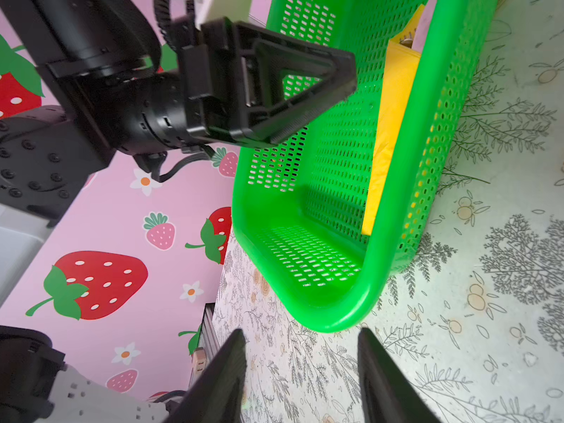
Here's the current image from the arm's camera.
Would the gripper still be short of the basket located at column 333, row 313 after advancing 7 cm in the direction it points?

no

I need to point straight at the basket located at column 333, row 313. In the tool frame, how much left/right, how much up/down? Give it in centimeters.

2.1 right, 3.3 down

